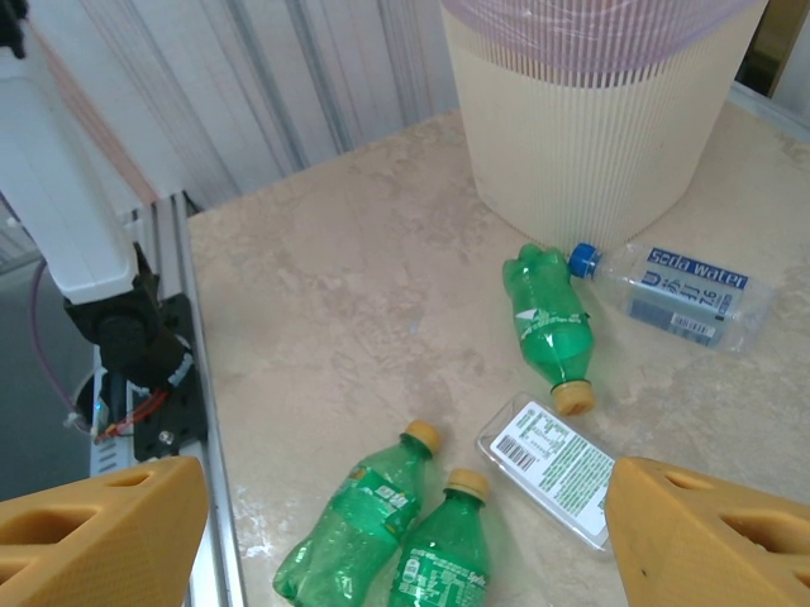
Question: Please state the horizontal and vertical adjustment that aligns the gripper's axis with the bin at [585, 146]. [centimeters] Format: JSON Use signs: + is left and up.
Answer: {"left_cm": -14.4, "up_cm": 0.3}

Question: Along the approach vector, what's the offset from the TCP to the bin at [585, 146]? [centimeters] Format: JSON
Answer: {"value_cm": 34.9}

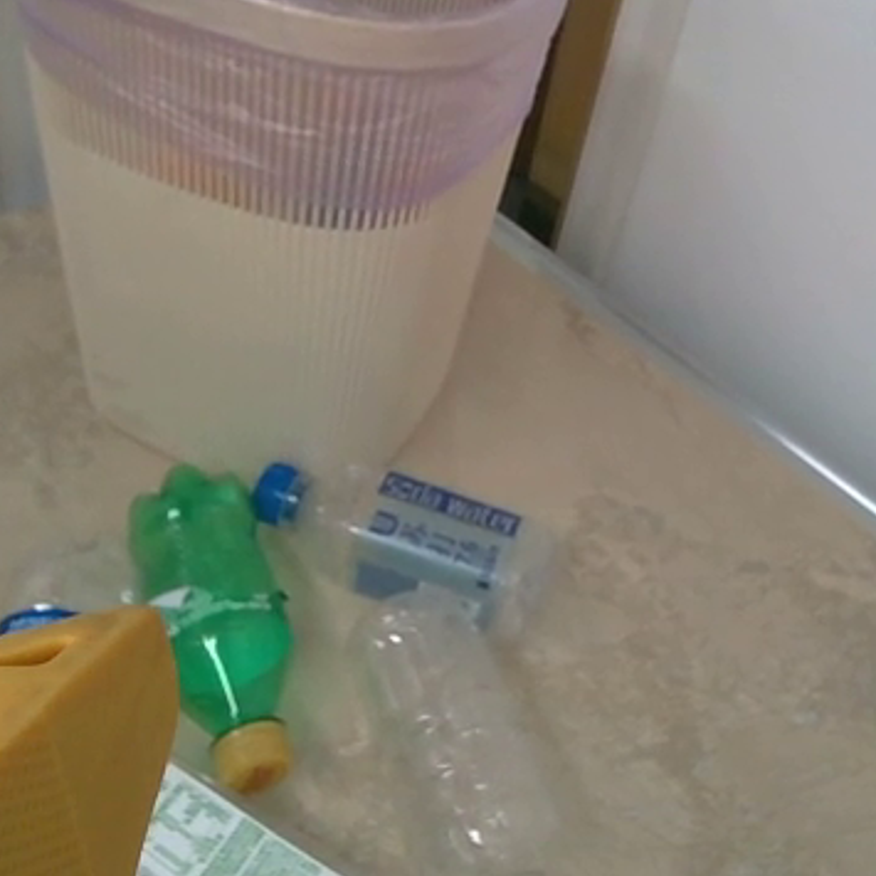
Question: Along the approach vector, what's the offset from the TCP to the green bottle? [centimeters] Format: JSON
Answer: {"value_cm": 25.2}

